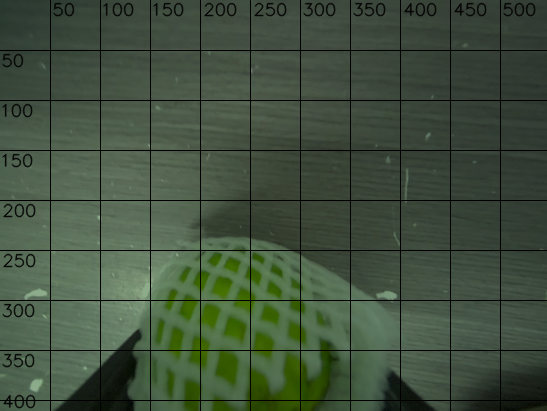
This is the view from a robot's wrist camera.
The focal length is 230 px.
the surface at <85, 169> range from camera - 118 mm
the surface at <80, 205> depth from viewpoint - 121 mm
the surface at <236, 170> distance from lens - 122 mm
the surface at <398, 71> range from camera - 119 mm
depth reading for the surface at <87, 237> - 123 mm
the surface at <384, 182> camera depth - 125 mm
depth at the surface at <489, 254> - 131 mm
